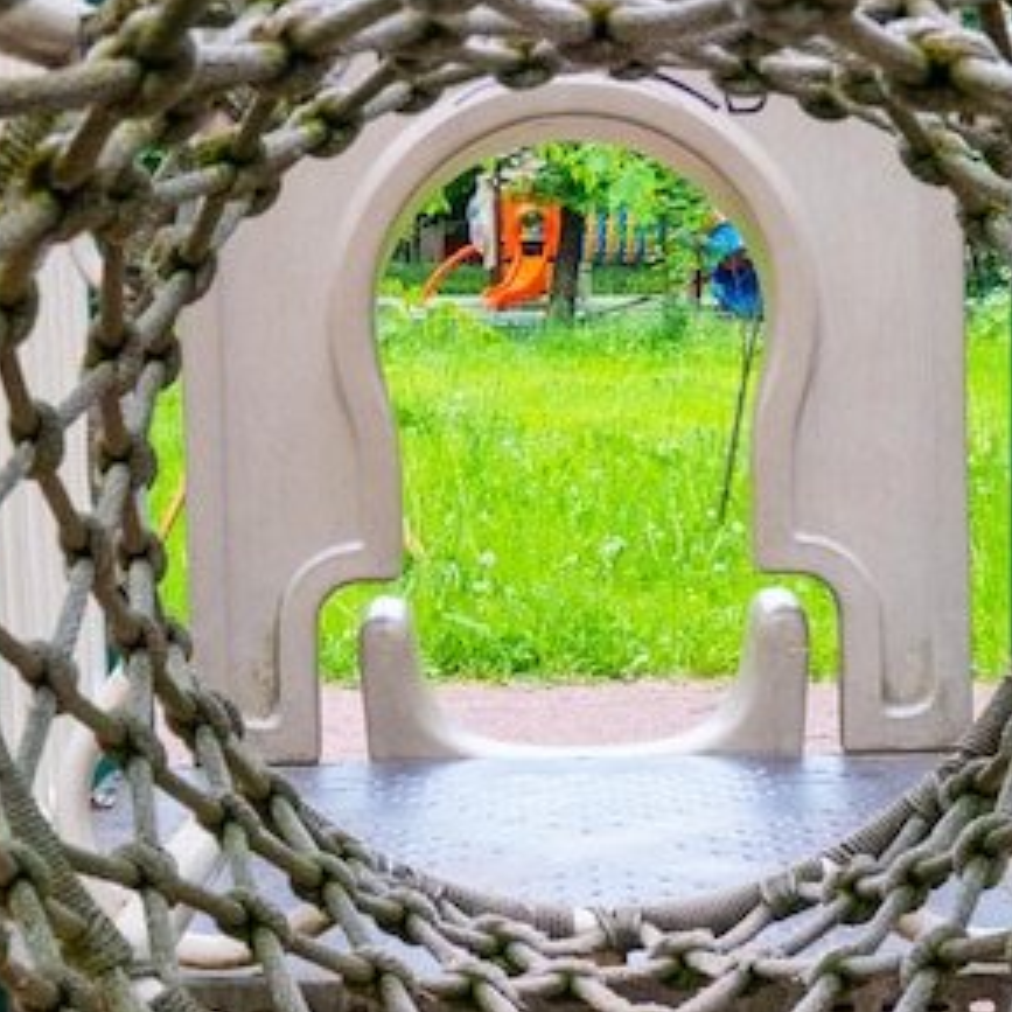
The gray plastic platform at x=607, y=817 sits 485.1 cm from the camera.
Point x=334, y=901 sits 422.7 cm from the camera.
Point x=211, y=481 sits 501.5 cm from the camera.
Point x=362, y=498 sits 503.0 cm from the camera.
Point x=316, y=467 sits 501.3 cm from the camera.
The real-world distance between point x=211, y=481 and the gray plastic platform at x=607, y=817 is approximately 60.3 cm.
